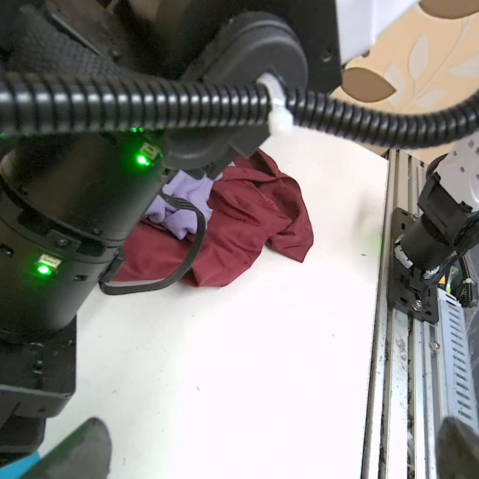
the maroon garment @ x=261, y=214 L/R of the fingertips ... Left.
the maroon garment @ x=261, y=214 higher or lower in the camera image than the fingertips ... Higher.
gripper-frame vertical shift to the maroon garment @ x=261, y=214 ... Down: 5.8cm.
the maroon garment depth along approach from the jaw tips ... 31.5cm.
